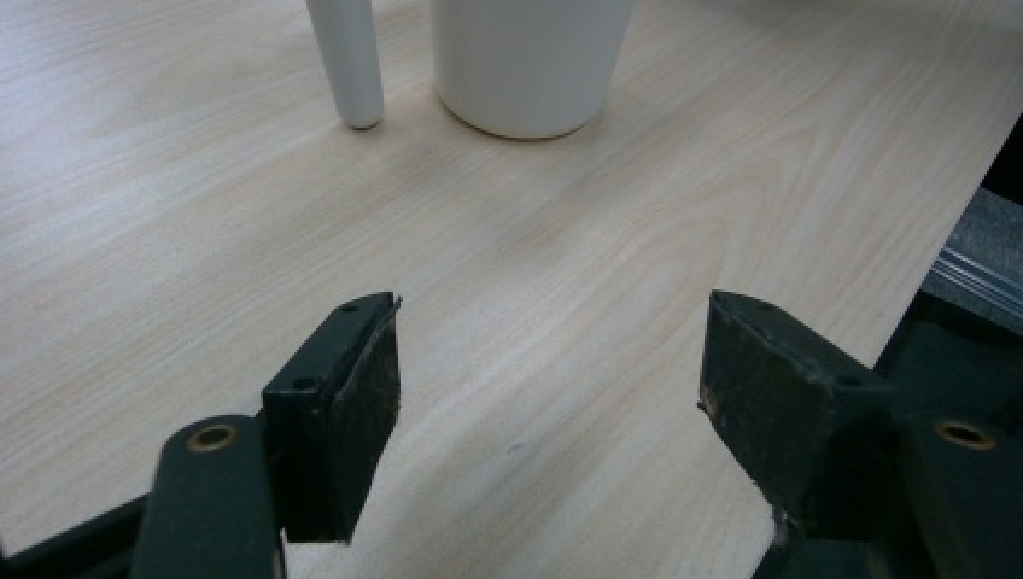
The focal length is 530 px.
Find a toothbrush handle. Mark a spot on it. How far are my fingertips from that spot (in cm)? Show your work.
Where the fingertips would meet: at (556, 324), depth ≈ 11.4 cm
Toothbrush handle: at (353, 54), depth ≈ 16.9 cm
Forward = object depth − fingertip depth = 16.9 − 11.4 = 5.5 cm
Right of the fingertips ≈ -6.1 cm
Down from the fingertips ≈ -8.4 cm
Distance = √(forward² + right² + down²) = √(5.5² + (-6.1)² + (-8.4)²) = 11.7 cm
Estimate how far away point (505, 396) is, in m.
0.139
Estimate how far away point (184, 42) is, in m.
0.222
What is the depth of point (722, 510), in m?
0.126
